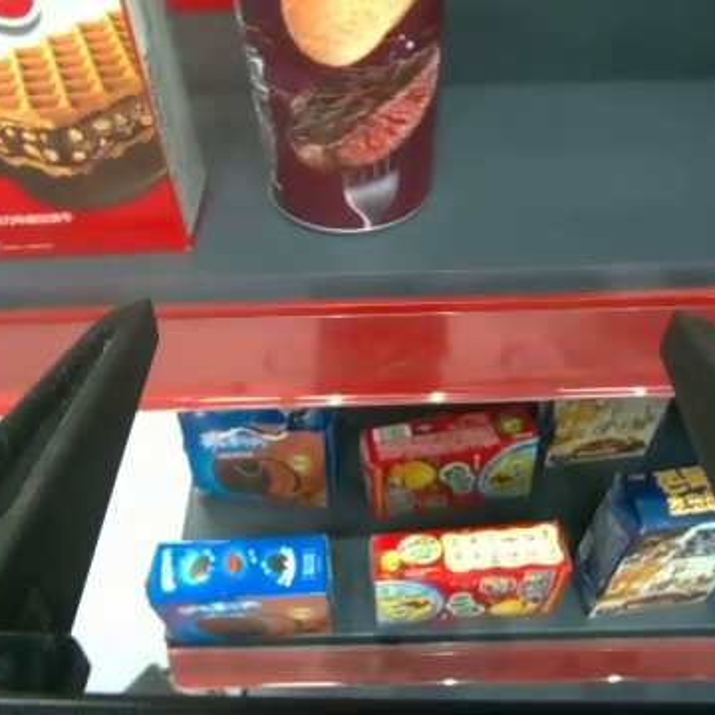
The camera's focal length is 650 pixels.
Input: What's the depth to the orange box at (457, 574) (mm)? No need to be exact.
Output: 470
Input: The orange box at (457, 574): how long (mm)? No need to be exact.
Output: 144
Input: Say the depth of the can. In mm, please. No need to be exact.
Output: 192
